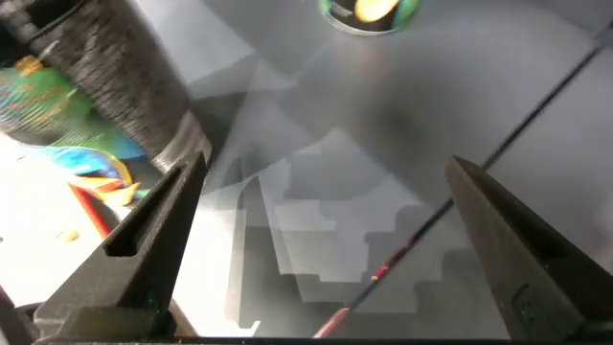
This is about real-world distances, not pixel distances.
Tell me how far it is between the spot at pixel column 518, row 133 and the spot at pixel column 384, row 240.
11.0cm

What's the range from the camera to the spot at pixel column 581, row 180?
17.7cm

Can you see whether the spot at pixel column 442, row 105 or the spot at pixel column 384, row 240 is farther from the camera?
the spot at pixel column 442, row 105

